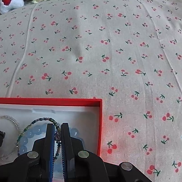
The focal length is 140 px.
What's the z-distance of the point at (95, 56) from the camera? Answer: 24.7 centimetres
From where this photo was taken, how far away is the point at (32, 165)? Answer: 6.6 centimetres
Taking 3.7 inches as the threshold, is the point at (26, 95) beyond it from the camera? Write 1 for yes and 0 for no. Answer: 1
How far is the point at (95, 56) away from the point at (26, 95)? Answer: 14.1 centimetres
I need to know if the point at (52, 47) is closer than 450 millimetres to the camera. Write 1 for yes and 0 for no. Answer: 1
